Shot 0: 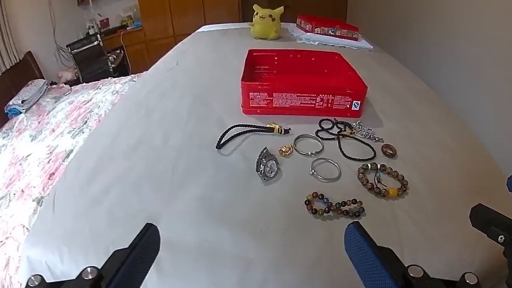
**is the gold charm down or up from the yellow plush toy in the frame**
down

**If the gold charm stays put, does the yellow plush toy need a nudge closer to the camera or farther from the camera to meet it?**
closer

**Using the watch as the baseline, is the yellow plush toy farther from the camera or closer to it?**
farther

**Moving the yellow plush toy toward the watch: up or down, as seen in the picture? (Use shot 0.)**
down

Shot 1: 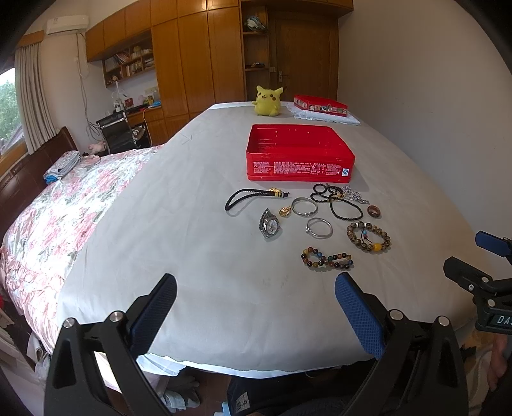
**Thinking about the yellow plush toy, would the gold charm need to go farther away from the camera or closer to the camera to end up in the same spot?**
farther

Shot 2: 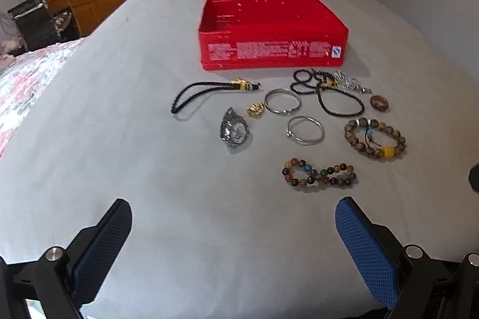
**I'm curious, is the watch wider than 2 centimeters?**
yes

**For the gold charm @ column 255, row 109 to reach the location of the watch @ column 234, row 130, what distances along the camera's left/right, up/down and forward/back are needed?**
left: 2.6 centimeters, down: 2.6 centimeters, back: 2.9 centimeters

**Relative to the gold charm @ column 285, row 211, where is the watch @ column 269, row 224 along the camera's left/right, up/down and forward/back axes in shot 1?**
left: 3.1 centimeters, down: 2.2 centimeters, back: 2.6 centimeters

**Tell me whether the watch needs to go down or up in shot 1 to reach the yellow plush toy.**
up

